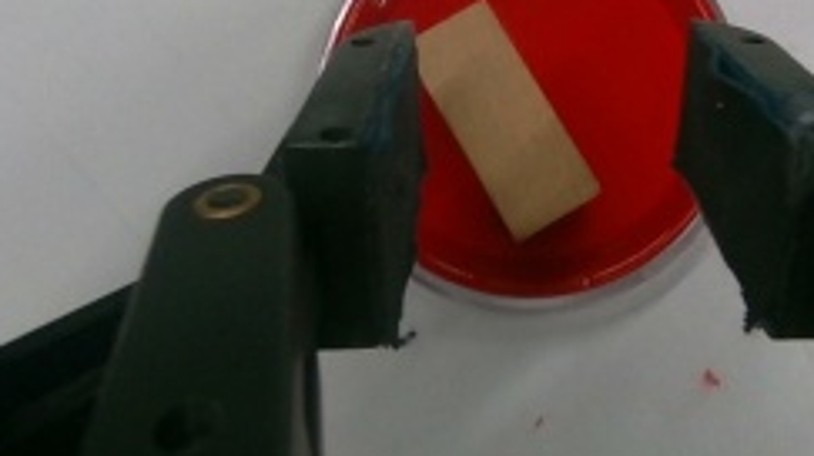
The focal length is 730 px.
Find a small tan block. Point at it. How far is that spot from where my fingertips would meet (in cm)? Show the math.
Where the fingertips would meet: at (545, 96), depth ≈ 10.8 cm
Small tan block: at (507, 119), depth ≈ 11.0 cm
Forward = object depth − fingertip depth = 11.0 − 10.8 = 0.2 cm
Right of the fingertips ≈ -0.6 cm
Down from the fingertips ≈ 0.3 cm
Total distance = √(forward² + right² + down²) = √(0.2² + (-0.6)² + 0.3²) = 0.7 cm
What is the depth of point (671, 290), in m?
0.142
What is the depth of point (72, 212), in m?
0.144
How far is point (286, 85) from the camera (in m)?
0.149
